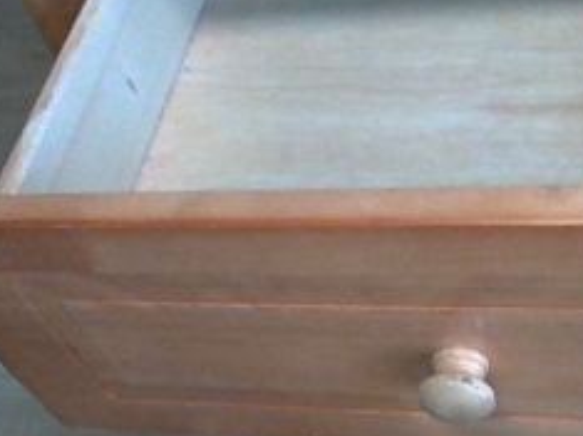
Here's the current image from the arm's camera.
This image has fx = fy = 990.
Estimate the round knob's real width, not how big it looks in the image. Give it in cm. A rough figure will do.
2 cm
